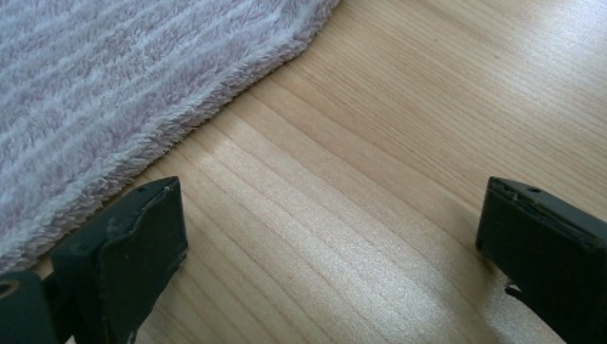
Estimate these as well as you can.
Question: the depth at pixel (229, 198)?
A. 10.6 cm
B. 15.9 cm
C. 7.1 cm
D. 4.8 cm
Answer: A.

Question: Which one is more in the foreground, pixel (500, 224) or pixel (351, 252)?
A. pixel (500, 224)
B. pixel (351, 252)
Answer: A.

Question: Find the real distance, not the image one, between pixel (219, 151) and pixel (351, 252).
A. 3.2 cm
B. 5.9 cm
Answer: B.

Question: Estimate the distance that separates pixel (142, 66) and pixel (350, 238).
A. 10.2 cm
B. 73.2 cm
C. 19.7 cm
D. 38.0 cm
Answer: A.

